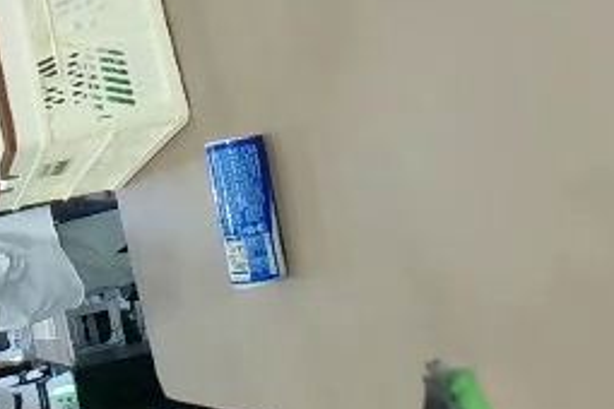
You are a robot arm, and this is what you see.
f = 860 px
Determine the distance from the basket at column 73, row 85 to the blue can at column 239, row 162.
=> about 0.241 m
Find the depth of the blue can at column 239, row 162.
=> about 0.771 m
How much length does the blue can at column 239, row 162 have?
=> about 0.130 m
